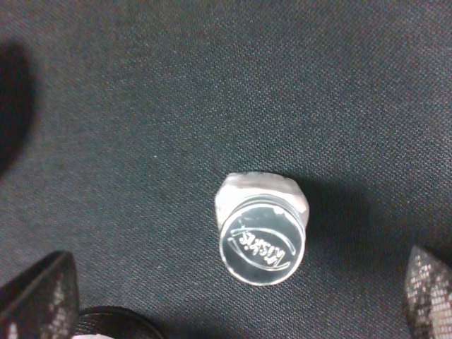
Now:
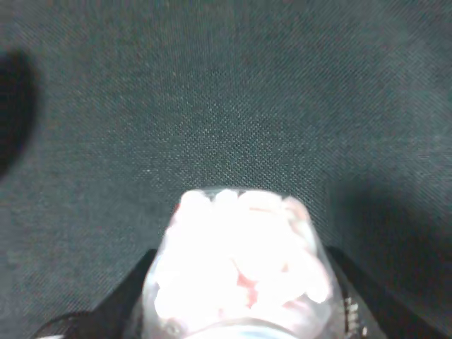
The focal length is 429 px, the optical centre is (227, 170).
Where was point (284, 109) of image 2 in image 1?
[295, 79]
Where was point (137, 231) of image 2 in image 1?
[148, 220]
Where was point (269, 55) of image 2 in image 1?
[274, 22]
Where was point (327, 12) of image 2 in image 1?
out of view
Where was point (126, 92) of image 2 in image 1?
[126, 75]
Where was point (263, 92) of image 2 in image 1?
[271, 63]
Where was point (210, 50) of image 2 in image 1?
[211, 23]
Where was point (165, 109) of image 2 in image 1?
[168, 90]
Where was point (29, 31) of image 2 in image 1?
[22, 19]
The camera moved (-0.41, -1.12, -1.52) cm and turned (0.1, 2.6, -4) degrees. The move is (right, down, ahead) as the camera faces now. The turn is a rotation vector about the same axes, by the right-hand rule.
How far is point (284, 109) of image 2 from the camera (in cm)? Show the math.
Match in image 1: (295, 79)
Lens distortion: small
Without the rotation = (295, 79) rotated by (-0.1, -2.6, 4) degrees = (281, 85)
Parallax in y = 85 - 109 = -24 px
Pixels from centre = 85 - 170 = -85 px
Depth = (focal length * move down - pixels from centre * move ahead) / parallax = (429 * (-1.12) - (-85) * (-1.52)) / (-24) = (-480.48 - 129.2) / (-24) = -609.68 / (-24) = 25.4 cm
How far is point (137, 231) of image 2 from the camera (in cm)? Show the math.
Match in image 1: (148, 220)
Lens distortion: small
Without the rotation = (148, 220) rotated by (-0.1, -2.6, 4) degrees = (124, 215)
Parallax in y = 215 - 231 = -16 px
Pixels from centre = 215 - 170 = 45 px
Depth = (focal length * move down - pixels from centre * move ahead) / parallax = (429 * (-1.12) - 45 * (-1.52)) / (-16) = (-480.48 - (-68.4)) / (-16) = -412.08 / (-16) = 25.8 cm
